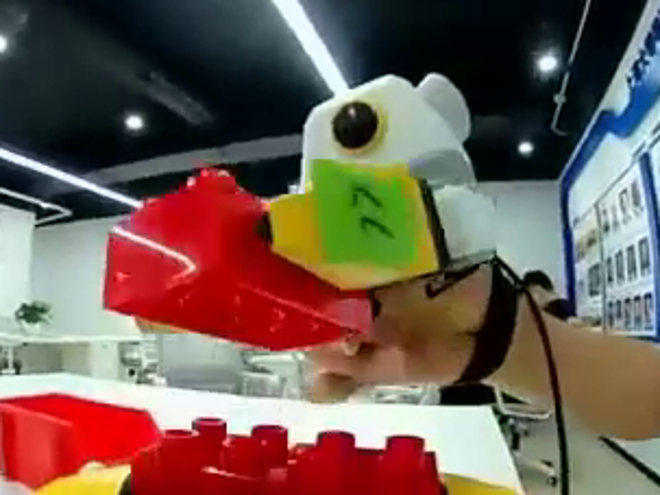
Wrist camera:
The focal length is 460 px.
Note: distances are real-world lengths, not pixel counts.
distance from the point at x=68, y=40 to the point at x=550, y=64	3.6 m
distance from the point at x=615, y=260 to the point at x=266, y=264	3.8 m
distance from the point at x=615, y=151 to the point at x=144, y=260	3.7 m
